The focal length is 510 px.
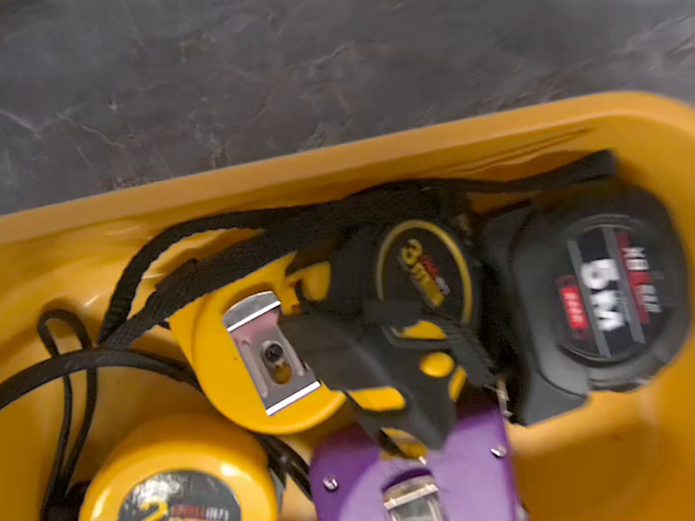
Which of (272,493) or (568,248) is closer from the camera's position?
(568,248)

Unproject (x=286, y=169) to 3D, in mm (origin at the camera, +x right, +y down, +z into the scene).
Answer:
(-13, -21, 135)

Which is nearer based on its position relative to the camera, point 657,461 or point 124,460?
point 124,460

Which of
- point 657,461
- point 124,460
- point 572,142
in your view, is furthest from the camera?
point 657,461

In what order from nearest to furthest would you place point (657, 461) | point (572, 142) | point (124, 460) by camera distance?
point (572, 142) < point (124, 460) < point (657, 461)

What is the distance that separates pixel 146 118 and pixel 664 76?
0.641 feet

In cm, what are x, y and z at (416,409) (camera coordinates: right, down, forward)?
(2.0, 4.0, 14.3)

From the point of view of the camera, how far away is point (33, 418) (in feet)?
0.639

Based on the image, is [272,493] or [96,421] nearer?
[272,493]

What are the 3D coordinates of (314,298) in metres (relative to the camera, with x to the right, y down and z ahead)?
(-0.007, 0.010, 0.145)

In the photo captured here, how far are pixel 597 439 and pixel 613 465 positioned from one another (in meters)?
0.014

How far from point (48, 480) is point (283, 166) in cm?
13.9

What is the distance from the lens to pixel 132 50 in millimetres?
197

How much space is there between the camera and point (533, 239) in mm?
155

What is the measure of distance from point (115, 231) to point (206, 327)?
0.038 meters

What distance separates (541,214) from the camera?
15.6cm

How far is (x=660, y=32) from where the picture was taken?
192mm

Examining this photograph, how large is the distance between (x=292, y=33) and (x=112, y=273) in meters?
0.100

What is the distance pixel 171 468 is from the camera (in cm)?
17.0

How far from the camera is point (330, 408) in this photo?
0.170m

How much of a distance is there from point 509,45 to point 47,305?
185 millimetres

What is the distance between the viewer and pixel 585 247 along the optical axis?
0.152m

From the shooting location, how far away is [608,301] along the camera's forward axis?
0.499ft
